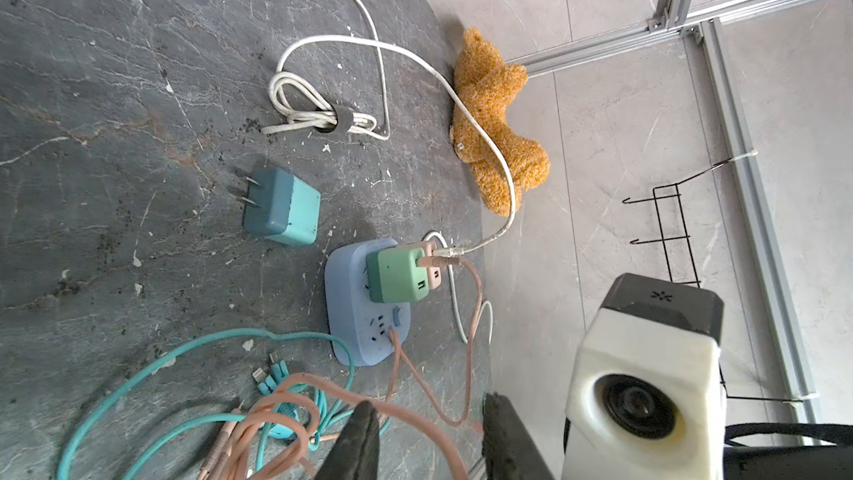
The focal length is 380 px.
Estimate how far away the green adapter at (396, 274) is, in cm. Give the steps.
Actual span ≈ 5.2 cm
Opposite edges: (367, 277), (427, 271)
Apparent span = √((427 − 367)² + (277 − 271)²) = 60 px
Distance = focal length × actual span ÷ apparent span = 380 × 5.2 ÷ 60 = 32.9 cm
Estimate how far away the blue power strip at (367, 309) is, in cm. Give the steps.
Actual span ≈ 9.8 cm
Opposite edges: (355, 243), (378, 362)
Apparent span = √((378 − 355)² + (362 − 243)²) = 121 px
Distance = focal length × actual span ÷ apparent span = 380 × 9.8 ÷ 121 = 30.8 cm
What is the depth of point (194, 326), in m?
0.21
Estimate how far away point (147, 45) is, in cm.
20.8
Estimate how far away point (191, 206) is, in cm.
22.0
